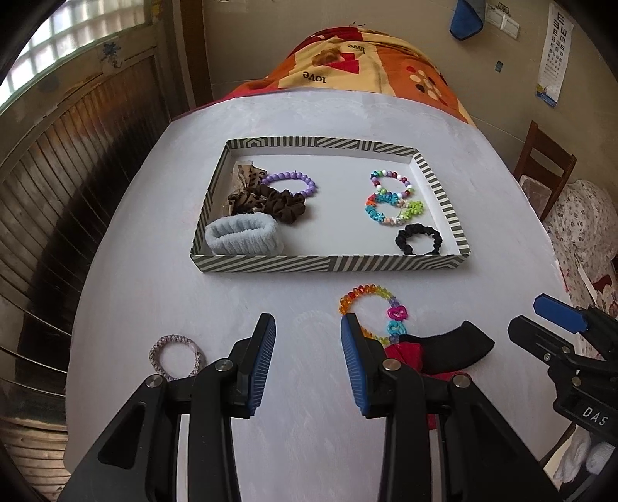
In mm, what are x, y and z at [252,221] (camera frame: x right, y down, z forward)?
(-59, -39, 241)

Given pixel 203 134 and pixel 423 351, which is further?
pixel 203 134

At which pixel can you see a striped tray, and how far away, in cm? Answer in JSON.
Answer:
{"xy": [328, 265], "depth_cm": 24.9}

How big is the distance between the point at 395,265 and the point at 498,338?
0.187 m

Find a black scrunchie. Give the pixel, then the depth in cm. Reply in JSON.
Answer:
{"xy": [418, 239], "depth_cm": 29.8}

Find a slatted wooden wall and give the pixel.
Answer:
[58,174]

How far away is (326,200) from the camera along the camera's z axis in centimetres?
32.3

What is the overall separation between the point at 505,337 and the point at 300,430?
28.7cm

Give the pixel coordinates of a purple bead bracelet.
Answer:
[290, 182]

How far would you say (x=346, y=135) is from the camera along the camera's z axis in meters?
0.390

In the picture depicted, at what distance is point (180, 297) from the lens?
238mm

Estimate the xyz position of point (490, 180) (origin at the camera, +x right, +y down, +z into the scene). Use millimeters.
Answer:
(414, -178, 401)

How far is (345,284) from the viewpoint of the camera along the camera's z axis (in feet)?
0.851

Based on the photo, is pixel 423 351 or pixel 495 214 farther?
pixel 495 214

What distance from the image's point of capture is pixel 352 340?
0.315 ft

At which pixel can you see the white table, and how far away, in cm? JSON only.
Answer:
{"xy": [155, 270], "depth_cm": 25.2}

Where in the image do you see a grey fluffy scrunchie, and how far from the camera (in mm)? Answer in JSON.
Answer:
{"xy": [242, 234], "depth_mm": 231}

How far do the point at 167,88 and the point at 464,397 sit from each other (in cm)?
82.5

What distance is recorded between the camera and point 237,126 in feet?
1.283

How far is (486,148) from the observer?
430 millimetres

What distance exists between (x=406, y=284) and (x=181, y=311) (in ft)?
0.852

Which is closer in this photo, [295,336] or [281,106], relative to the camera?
[295,336]

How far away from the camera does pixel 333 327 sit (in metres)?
0.234
